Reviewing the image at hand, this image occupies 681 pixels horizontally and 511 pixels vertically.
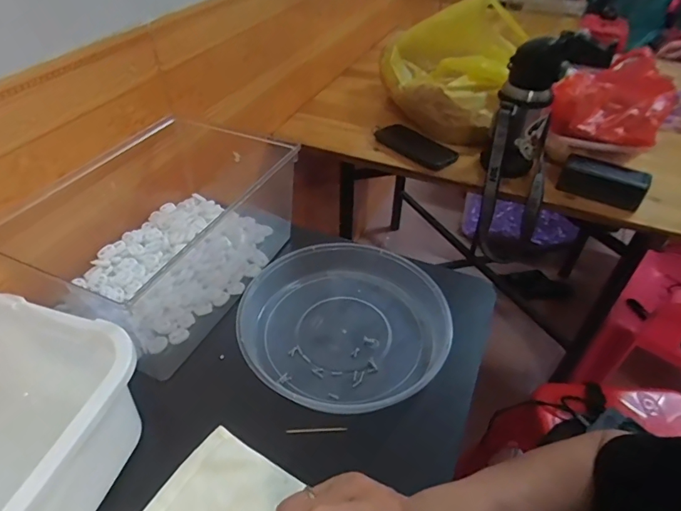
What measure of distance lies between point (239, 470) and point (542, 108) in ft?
2.371

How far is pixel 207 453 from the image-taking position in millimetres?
417

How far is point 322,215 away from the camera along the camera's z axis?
138.1 centimetres

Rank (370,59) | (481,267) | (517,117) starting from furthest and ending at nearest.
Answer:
(481,267) > (370,59) > (517,117)

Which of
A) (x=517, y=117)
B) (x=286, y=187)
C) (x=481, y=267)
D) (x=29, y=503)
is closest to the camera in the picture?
(x=29, y=503)

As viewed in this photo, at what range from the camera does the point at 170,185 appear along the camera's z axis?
691 mm

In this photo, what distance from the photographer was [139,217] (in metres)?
0.665

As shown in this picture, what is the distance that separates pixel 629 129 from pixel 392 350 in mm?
592

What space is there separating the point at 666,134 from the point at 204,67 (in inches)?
36.54

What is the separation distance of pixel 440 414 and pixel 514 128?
1.638ft

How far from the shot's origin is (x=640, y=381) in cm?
123.6

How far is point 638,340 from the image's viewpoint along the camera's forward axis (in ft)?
3.691

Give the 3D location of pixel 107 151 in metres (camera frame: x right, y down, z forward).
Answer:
(-0.286, -0.128, 0.553)

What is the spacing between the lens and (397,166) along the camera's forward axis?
0.853 metres

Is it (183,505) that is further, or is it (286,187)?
(286,187)

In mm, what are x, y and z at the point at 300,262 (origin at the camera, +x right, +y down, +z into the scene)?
(-53, 9, 595)

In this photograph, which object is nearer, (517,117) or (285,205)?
(285,205)

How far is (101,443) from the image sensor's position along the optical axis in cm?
40.4

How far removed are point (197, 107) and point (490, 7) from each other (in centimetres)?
76.0

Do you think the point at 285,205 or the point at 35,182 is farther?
the point at 285,205

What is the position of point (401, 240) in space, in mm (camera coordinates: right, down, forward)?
(264, -66, 1941)

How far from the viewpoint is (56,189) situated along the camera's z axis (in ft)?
1.678

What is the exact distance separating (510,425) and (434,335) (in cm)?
42.4
